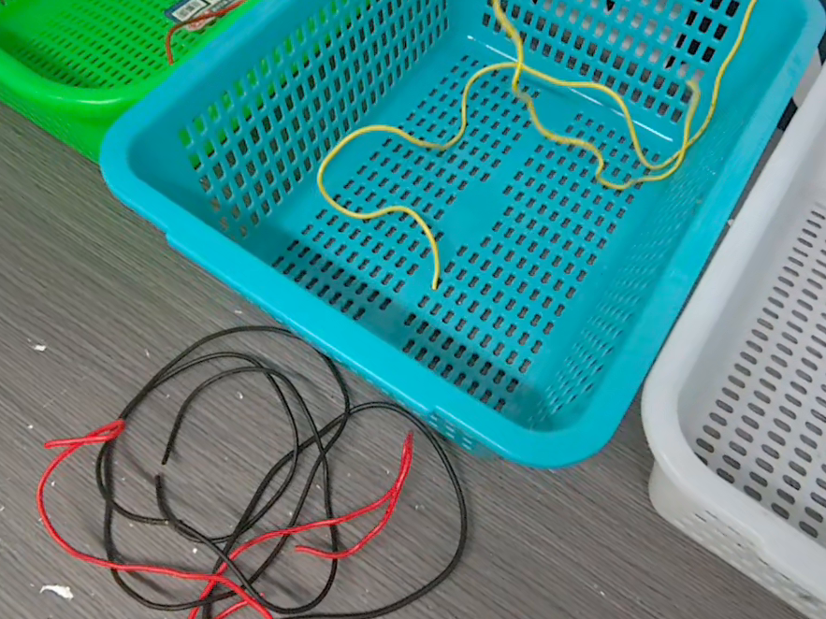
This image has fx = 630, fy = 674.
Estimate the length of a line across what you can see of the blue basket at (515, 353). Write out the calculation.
Physical size ≈ 25.7 cm
Edge pixels: (254, 12), (707, 256)
Size in the image = sqrt((707 - 254)^2 + (256 - 12)^2) = 515 px
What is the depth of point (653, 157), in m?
0.442
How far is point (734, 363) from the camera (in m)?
0.375
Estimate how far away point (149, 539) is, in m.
0.318
